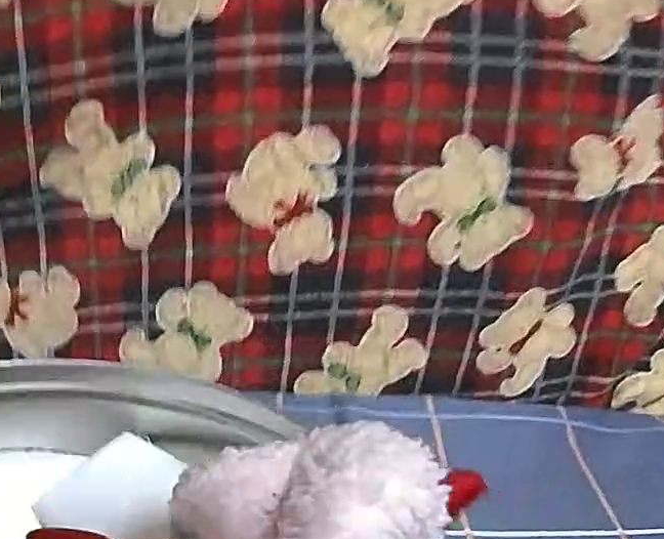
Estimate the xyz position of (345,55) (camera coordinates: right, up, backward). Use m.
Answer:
(0.008, 0.108, -0.306)

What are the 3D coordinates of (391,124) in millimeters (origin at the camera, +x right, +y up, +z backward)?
(31, 76, -321)

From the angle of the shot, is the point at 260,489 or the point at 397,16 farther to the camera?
the point at 397,16

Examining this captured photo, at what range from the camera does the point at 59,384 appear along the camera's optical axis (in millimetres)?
243

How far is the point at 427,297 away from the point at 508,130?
0.106 meters

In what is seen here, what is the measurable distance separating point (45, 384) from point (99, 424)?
0.030m

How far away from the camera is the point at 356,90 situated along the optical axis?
12.31 inches

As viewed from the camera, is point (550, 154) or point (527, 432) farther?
point (527, 432)

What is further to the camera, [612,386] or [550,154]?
[612,386]

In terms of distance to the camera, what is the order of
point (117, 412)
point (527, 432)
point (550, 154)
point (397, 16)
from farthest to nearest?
1. point (527, 432)
2. point (550, 154)
3. point (397, 16)
4. point (117, 412)

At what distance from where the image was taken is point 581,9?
29.9cm

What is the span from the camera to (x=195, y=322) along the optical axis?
0.353 m

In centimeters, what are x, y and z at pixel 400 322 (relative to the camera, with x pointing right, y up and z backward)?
(4.0, -3.0, -36.4)

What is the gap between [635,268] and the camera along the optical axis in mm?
363

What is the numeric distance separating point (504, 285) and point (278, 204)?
0.446ft

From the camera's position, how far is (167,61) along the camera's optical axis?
292mm

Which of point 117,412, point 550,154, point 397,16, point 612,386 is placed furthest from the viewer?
point 612,386

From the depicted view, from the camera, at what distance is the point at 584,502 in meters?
0.306

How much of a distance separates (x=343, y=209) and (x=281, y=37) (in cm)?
9.7

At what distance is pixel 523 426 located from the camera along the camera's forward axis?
1.184 feet

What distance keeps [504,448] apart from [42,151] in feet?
0.980

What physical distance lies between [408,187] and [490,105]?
0.063m

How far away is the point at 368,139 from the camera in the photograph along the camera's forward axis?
0.323 meters
